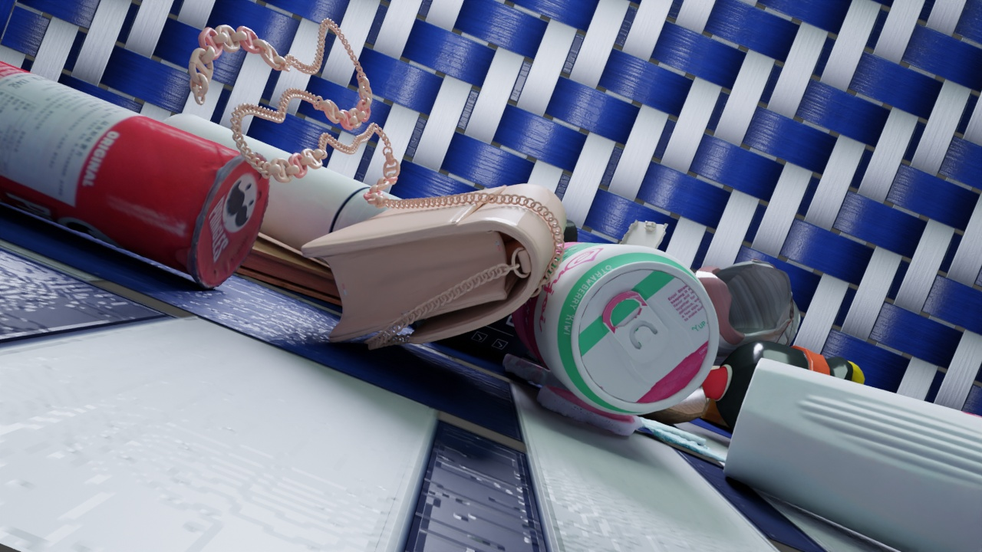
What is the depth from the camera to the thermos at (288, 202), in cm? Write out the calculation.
Edges: (163, 122), (383, 210)
Real size across the view: about 18.1 cm
Size in the image = sqrt((383 - 163)^2 + (210 - 122)^2) = 237 px
Focal length: about 700 px
Depth = focal length * real size / size in the image = 700 * 18.1 / 237 = 53.5 cm
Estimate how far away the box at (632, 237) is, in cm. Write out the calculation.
Edges: (667, 225), (535, 359)
Real size across the view: about 17.9 cm
Size in the image = sqrt((667 - 535)^2 + (359 - 225)^2) = 188 px
Depth = focal length * real size / size in the image = 700 * 17.9 / 188 = 66.6 cm
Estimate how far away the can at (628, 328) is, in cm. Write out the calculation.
Edges: (513, 323), (718, 323)
Real size across the view: about 12.3 cm
Size in the image = 718 - 513 = 205 px
Depth = focal length * real size / size in the image = 700 * 12.3 / 205 = 42.0 cm
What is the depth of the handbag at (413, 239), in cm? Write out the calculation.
Edges: (240, 26), (420, 344)
Real size across the view: about 19.2 cm
Size in the image = sqrt((420 - 240)^2 + (344 - 26)^2) = 365 px
Depth = focal length * real size / size in the image = 700 * 19.2 / 365 = 36.8 cm
